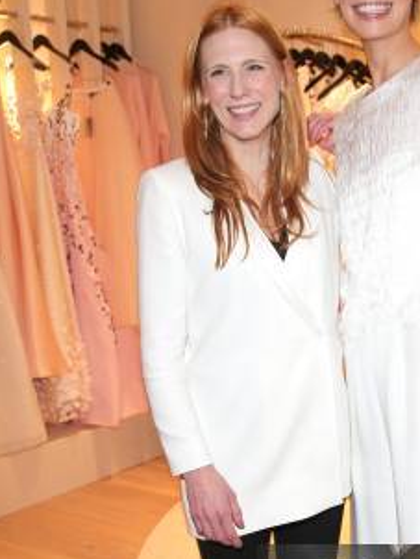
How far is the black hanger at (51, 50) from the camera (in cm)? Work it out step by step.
Opposite edges: (32, 47), (71, 58)
Real size ≈ 16.0 cm
Size in the image = √((71 - 32)² + (58 - 47)²) = 41 px
Focal length ≈ 910 px
Distance from the camera = focal length · real size / size in the image = 910 · 16.0 / 41 = 355.1 cm
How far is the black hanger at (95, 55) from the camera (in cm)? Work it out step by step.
Opposite edges: (68, 51), (119, 56)
Real size ≈ 21.6 cm
Size in the image = √((119 - 68)² + (56 - 51)²) = 51 px
Distance from the camera = focal length · real size / size in the image = 910 · 21.6 / 51 = 385.4 cm
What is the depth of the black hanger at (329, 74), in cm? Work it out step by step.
Opposite edges: (307, 70), (347, 70)
Real size ≈ 15.4 cm
Size in the image = 347 - 307 = 40 px
Distance from the camera = focal length · real size / size in the image = 910 · 15.4 / 40 = 350.4 cm
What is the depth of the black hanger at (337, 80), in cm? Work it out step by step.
Opposite edges: (313, 80), (361, 80)
Real size ≈ 18.5 cm
Size in the image = 361 - 313 = 48 px
Distance from the camera = focal length · real size / size in the image = 910 · 18.5 / 48 = 350.7 cm
